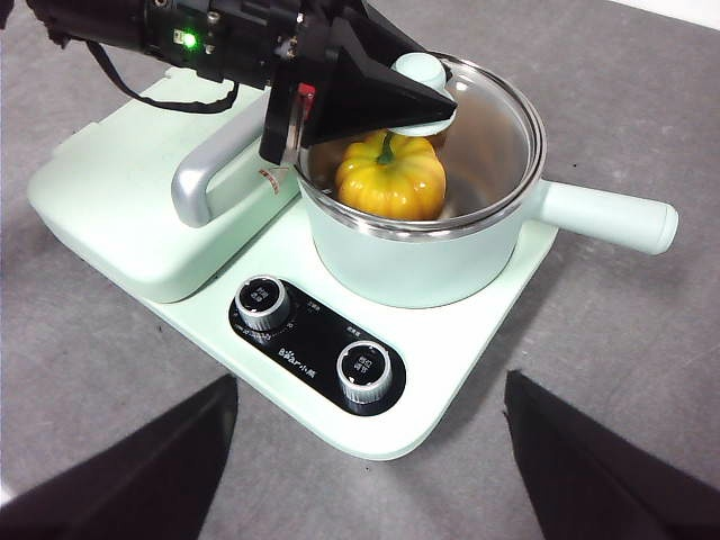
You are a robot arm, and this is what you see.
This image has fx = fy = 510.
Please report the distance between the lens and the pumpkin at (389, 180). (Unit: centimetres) Estimated at 34.7cm.
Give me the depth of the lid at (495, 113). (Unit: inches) Depth: 13.2in.
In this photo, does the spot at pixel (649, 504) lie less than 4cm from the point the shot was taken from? nope
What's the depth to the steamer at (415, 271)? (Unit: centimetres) I'd estimate 30.9cm.
